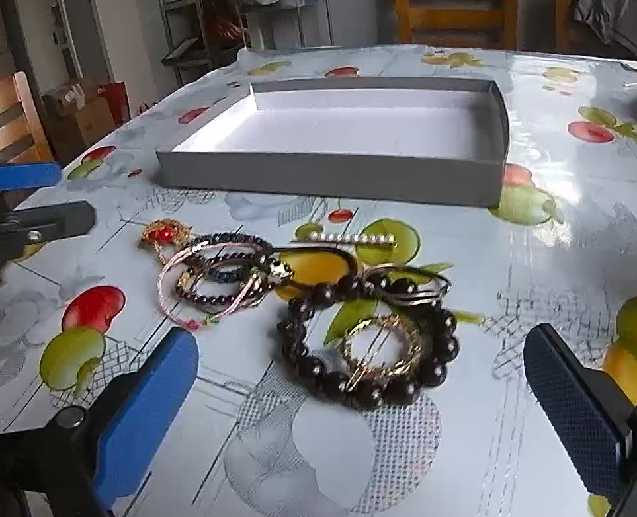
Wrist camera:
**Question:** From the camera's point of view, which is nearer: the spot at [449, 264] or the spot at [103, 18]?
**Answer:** the spot at [449, 264]

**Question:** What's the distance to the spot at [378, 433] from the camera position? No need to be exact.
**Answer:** 16 cm

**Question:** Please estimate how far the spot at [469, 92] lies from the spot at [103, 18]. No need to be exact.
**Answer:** 243 cm

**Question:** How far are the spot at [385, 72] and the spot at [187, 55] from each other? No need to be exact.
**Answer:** 233 cm

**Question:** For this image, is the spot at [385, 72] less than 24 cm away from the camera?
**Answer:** no

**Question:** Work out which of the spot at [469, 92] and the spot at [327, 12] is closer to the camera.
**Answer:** the spot at [469, 92]

